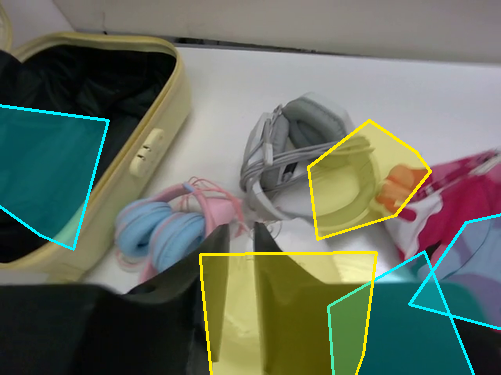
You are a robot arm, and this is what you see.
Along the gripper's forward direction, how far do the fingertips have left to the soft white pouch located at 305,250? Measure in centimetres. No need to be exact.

Approximately 7 cm

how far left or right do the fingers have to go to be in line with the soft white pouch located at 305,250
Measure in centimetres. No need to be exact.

Right 6 cm

